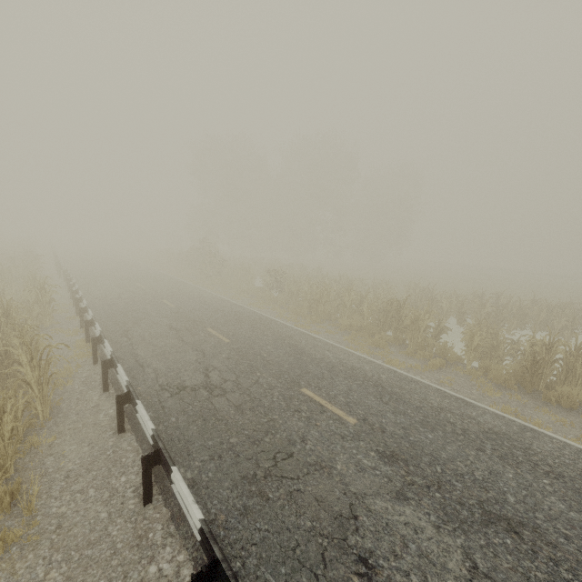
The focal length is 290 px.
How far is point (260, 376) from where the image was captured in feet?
27.5

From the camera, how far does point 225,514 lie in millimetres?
4355

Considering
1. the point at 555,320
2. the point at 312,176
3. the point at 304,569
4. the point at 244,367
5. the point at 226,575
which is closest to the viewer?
the point at 226,575

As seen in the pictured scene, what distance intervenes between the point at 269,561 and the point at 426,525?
7.61ft

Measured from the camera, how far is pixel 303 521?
4270 millimetres

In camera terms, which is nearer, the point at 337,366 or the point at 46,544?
the point at 46,544

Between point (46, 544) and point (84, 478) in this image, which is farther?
point (84, 478)

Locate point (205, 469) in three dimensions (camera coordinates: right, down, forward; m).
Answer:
(-1.52, 3.15, 5.13)

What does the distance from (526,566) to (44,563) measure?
6245 mm

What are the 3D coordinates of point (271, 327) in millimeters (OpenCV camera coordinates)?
(-872, 1643, 12984)

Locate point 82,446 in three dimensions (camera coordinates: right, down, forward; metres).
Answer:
(-4.13, 3.07, 5.76)

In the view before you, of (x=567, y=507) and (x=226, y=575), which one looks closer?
(x=226, y=575)

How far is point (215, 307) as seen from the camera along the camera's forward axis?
15.7 m

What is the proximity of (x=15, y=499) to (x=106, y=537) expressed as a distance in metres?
1.82

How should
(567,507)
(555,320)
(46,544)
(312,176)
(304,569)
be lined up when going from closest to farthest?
1. (304,569)
2. (46,544)
3. (567,507)
4. (555,320)
5. (312,176)

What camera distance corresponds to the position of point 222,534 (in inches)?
161

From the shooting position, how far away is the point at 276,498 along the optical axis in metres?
4.61

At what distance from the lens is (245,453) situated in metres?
5.52
